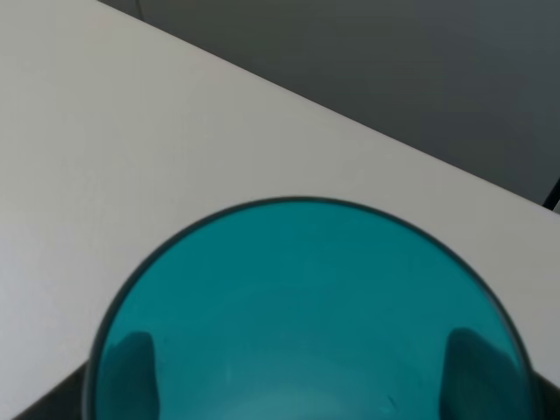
Q1. Is it the case that the spot at x=148, y=125 is closer to the camera than the spot at x=3, y=274?
A1. nope

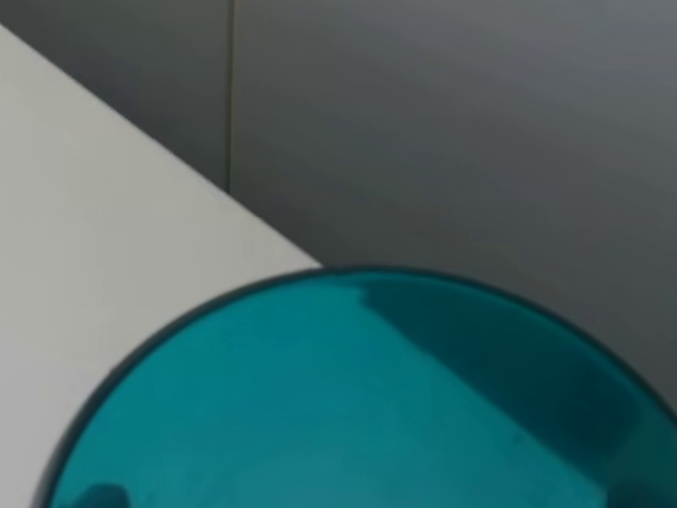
Q2. Is it the case that the spot at x=477, y=46 is closer to the camera than the spot at x=202, y=13?
A2. yep

